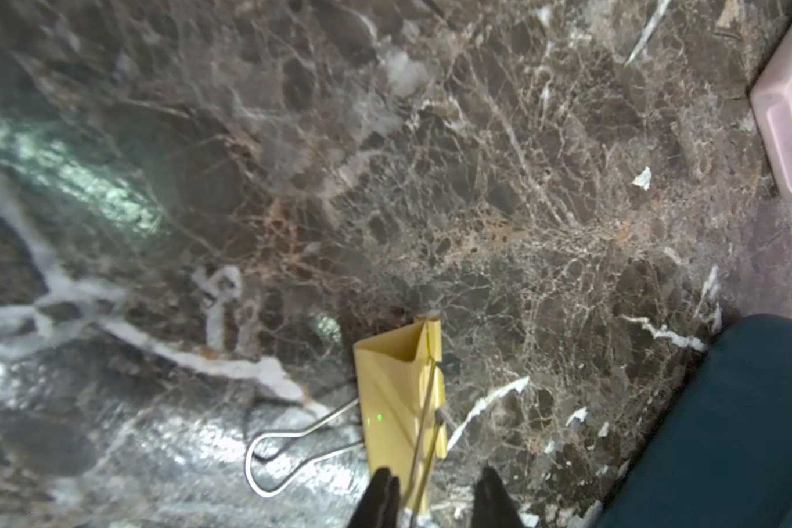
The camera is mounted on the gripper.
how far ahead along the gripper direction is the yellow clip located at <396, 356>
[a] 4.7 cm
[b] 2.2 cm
[b] 2.2 cm
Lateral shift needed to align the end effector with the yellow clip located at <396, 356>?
1.1 cm to the left.
